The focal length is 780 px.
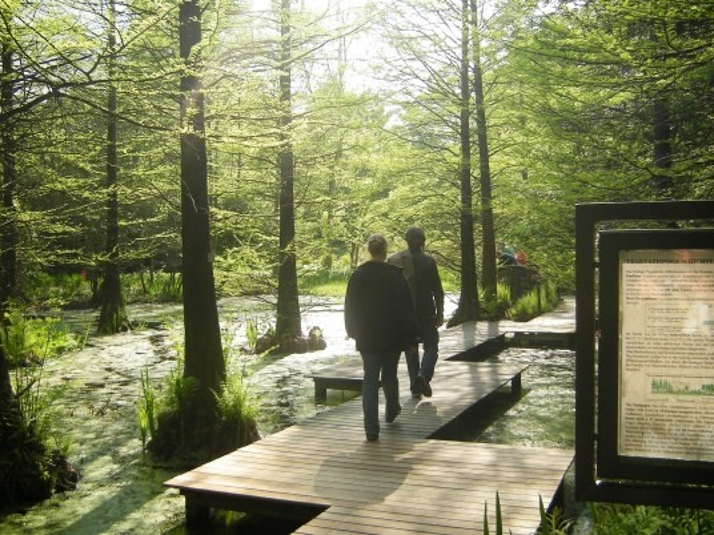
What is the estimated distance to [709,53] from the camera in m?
5.94

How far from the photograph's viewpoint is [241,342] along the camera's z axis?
16.3 m

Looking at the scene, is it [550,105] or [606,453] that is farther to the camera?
[550,105]

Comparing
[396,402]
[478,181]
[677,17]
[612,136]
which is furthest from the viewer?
[478,181]

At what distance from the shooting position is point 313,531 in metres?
4.48

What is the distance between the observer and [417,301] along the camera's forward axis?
8123mm

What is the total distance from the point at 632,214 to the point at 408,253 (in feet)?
16.3

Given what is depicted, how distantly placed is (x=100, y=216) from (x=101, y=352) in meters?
7.45

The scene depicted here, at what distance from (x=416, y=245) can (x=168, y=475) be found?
3337mm

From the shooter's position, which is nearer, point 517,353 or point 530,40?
point 530,40

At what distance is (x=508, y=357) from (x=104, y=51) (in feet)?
32.9

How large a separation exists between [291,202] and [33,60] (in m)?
9.54

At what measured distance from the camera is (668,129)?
10.4 metres

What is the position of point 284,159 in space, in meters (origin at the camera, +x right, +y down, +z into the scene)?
(-1.37, -2.05, 14.72)

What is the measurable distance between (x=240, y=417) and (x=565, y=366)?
23.1ft

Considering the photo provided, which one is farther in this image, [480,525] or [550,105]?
[550,105]

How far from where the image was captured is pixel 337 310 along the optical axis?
2475 cm

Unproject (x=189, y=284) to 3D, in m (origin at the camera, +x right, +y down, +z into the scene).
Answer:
(-1.73, 0.17, 8.10)

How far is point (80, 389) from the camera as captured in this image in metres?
11.3

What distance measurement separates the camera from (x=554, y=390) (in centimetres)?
1077

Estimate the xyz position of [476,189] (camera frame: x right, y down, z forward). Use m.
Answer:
(2.96, -1.94, 19.19)

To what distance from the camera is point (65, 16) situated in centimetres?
595

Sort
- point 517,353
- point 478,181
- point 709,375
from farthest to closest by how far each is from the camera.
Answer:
point 478,181 > point 517,353 > point 709,375
